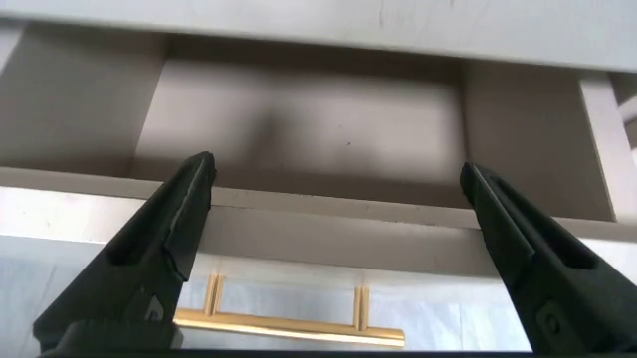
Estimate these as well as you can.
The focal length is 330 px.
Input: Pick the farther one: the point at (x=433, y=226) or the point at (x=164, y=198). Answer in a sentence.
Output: The point at (x=433, y=226) is the farther one.
